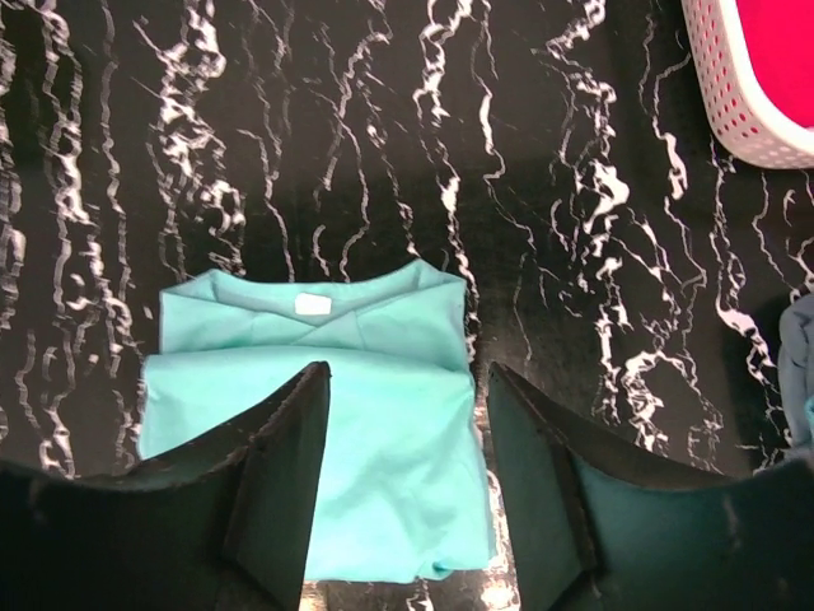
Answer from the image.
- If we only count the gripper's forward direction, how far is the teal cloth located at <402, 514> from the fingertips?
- 3.4cm.
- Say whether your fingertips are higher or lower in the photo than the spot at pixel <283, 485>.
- Higher.
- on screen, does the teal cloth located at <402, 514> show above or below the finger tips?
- Below.
